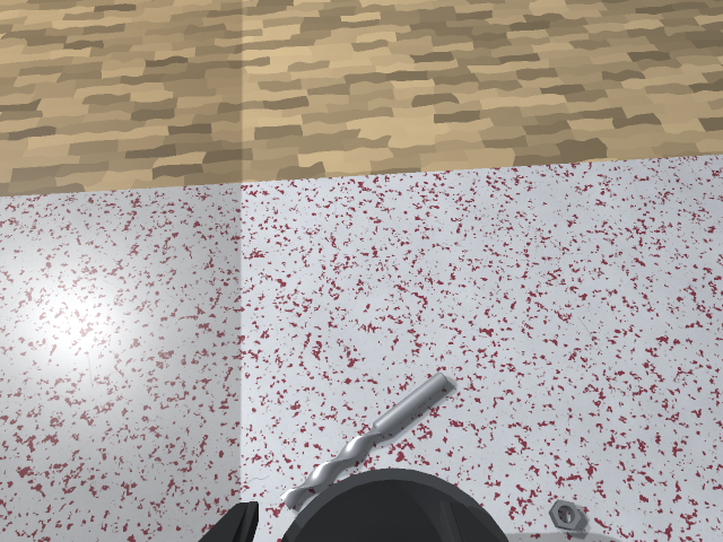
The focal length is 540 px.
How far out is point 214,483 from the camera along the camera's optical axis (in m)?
0.218

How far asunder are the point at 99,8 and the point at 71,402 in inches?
11.63

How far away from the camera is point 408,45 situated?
36.3 centimetres

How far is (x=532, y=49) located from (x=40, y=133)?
0.317 meters

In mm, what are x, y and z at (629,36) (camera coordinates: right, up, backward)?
(184, 160, -367)

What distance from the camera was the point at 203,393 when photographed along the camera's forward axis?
0.238 metres

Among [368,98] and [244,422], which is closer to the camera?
[244,422]

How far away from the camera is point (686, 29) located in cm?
37.0

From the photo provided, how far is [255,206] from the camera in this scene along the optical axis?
292 millimetres

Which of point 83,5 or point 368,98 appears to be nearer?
point 368,98

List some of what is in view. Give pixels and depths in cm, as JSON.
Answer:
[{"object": "nut", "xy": [573, 515], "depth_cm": 20.9}]

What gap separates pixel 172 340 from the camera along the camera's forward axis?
25.1 cm

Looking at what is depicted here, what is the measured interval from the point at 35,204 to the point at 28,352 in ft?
0.295

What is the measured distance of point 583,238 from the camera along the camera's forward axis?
280mm

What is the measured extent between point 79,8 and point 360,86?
0.219 metres

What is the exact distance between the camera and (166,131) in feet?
1.057

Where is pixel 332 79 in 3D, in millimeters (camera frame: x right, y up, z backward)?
(-19, 123, -345)

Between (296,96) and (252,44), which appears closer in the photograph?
(296,96)
